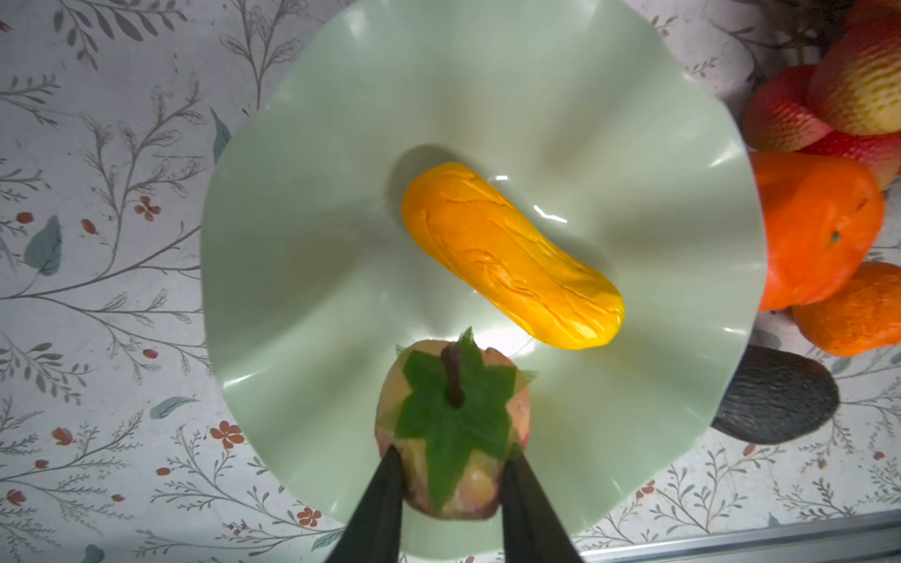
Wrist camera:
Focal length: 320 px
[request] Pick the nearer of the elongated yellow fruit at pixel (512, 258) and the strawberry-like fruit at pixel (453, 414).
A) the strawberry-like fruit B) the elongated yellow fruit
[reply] A)
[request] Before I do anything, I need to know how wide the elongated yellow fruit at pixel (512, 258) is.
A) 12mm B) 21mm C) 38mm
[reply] C)
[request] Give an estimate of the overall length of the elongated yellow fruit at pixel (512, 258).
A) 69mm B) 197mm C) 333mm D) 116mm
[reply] D)
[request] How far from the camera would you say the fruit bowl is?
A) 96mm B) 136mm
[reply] B)
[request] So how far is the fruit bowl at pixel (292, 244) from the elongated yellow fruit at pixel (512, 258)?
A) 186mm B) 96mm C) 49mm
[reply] B)
